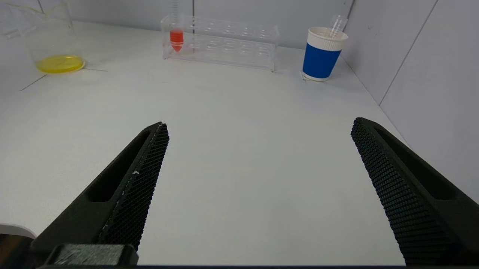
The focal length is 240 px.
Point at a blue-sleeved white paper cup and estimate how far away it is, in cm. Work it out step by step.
Position in the image: (323, 47)
Opposite edges: (320, 80), (327, 37)
Apparent span = √((327 - 320)² + (80 - 37)²) = 44 px
Physical span ≈ 8.6 cm
Depth = focal length × physical span / apparent span = 240 × 8.6 / 44 = 46.9 cm
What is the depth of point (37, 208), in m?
0.222
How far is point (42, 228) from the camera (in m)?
0.208
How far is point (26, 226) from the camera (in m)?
0.207
